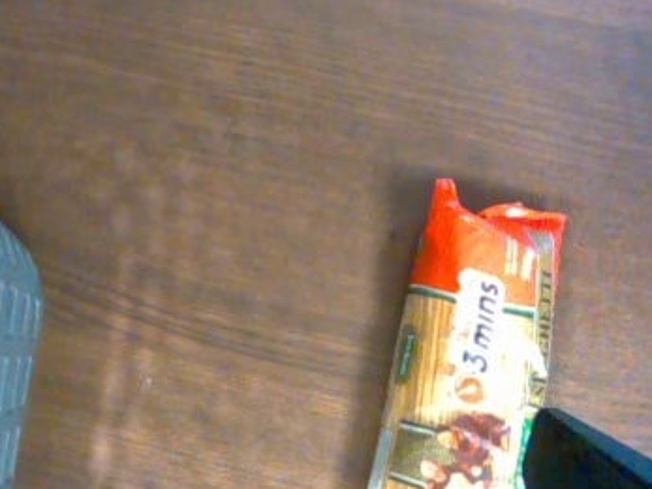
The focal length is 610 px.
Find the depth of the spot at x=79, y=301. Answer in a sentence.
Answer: The range from the camera to the spot at x=79, y=301 is 0.366 meters.
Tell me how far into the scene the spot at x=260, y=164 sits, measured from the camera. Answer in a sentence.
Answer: From the lens, the spot at x=260, y=164 is about 0.398 meters away.
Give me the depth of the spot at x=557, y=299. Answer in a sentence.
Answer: Seen from the camera, the spot at x=557, y=299 lies at a depth of 0.402 meters.
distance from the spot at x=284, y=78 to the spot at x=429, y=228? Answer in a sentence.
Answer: The spot at x=429, y=228 lies at a distance from the spot at x=284, y=78 of about 0.142 meters.
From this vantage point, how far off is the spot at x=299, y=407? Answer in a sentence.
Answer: The spot at x=299, y=407 lies at roughly 0.370 meters from the camera.
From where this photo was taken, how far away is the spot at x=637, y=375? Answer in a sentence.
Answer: The spot at x=637, y=375 appears at a camera distance of 0.397 meters.
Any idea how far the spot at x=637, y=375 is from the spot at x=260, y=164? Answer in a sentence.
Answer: Taking depth into account, the spot at x=637, y=375 and the spot at x=260, y=164 are 0.262 meters apart.
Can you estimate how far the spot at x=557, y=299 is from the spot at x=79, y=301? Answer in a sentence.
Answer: As the crow flies, the spot at x=79, y=301 to the spot at x=557, y=299 is 0.296 meters.
